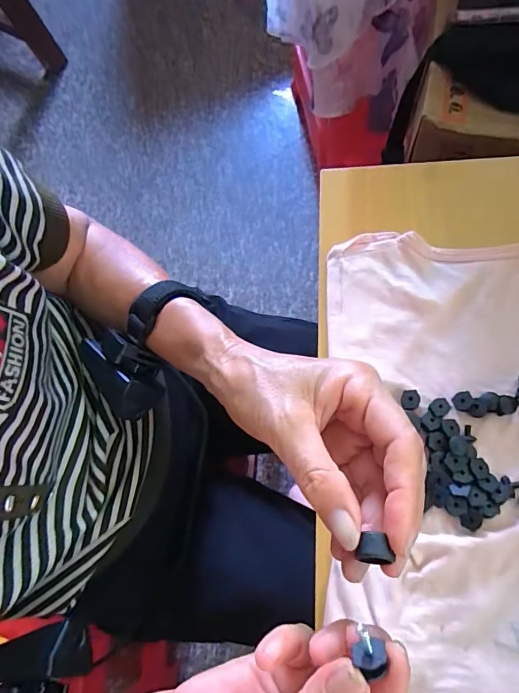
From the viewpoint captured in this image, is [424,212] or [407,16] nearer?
[424,212]

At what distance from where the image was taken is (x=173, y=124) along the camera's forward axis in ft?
3.61

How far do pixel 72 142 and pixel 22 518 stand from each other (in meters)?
1.12

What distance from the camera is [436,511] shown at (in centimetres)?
27.0

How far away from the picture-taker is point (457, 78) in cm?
44.0

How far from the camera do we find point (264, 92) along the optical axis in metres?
1.07

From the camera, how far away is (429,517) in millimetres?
270

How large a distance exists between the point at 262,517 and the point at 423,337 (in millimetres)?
247

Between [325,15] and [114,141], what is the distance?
67.6 centimetres

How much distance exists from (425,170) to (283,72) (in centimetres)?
89.0

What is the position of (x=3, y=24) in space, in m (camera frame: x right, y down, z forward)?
(-0.623, -0.788, 1.167)

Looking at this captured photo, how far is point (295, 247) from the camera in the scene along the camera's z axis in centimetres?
94.7

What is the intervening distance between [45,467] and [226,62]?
3.998ft

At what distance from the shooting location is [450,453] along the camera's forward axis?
0.889ft

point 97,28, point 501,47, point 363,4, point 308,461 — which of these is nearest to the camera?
point 308,461

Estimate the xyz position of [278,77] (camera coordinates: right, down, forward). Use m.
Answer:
(0.054, -0.628, 1.053)

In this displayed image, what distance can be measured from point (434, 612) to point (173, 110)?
1.17 metres

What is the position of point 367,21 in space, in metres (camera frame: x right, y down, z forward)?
(0.149, -0.429, 0.591)

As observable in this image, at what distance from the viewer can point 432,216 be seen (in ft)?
1.25

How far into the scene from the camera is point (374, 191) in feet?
1.25

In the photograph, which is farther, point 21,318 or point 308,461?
point 21,318

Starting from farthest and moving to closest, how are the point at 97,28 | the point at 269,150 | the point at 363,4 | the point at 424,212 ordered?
the point at 97,28 > the point at 269,150 > the point at 363,4 > the point at 424,212

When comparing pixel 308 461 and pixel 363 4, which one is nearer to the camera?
pixel 308 461
